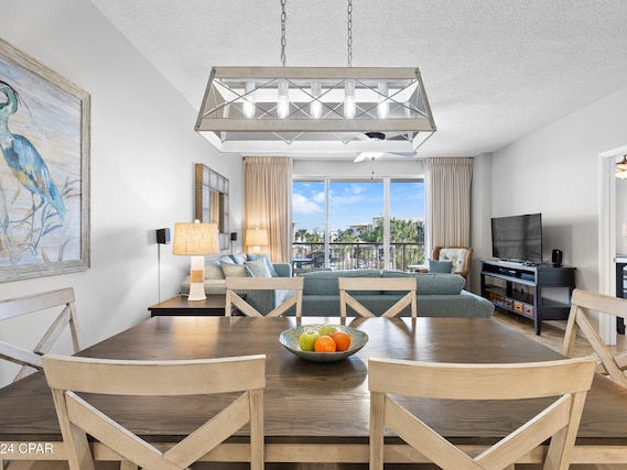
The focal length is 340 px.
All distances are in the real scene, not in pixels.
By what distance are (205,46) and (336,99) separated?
4.18ft

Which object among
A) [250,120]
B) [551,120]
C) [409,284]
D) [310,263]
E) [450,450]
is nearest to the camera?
[450,450]

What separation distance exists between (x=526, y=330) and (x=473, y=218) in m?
2.55

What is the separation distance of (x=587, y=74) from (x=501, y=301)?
3040 mm

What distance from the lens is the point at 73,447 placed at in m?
0.69

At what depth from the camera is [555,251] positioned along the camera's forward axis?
413cm

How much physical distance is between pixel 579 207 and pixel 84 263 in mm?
4814

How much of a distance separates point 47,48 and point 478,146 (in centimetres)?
547

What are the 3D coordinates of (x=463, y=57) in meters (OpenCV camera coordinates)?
(1.21, -1.43, 2.72)

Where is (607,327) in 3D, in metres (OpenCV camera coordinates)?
(3.14, 0.99, 3.54)

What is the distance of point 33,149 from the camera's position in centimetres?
169

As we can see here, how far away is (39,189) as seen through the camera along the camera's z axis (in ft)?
5.67

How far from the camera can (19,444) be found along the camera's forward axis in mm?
787

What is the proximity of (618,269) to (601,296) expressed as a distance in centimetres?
340

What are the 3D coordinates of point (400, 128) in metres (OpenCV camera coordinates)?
(0.40, -0.49, 1.55)

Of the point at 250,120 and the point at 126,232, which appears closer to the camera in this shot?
the point at 250,120

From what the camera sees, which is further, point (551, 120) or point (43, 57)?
point (551, 120)

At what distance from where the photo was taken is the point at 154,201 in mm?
2973

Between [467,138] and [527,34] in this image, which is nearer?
[527,34]

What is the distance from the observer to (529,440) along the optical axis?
65cm

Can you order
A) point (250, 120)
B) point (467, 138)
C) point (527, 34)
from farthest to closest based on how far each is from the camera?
1. point (467, 138)
2. point (527, 34)
3. point (250, 120)

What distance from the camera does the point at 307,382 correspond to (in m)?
1.04

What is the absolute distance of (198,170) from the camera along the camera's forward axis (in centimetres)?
389
